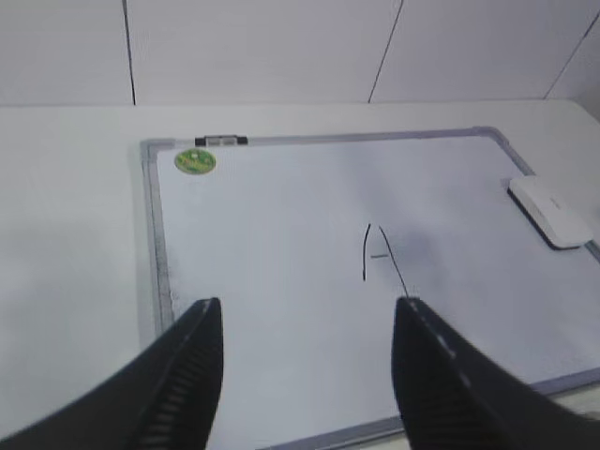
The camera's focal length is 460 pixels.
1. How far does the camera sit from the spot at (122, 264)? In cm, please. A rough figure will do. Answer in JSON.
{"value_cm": 51}
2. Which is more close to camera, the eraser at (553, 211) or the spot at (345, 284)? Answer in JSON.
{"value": "spot at (345, 284)"}
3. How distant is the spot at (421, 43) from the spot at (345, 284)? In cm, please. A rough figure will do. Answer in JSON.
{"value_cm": 44}
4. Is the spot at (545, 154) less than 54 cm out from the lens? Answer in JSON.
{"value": false}
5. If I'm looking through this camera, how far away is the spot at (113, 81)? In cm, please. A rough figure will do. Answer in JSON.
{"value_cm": 66}
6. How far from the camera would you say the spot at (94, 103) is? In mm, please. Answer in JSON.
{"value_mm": 682}
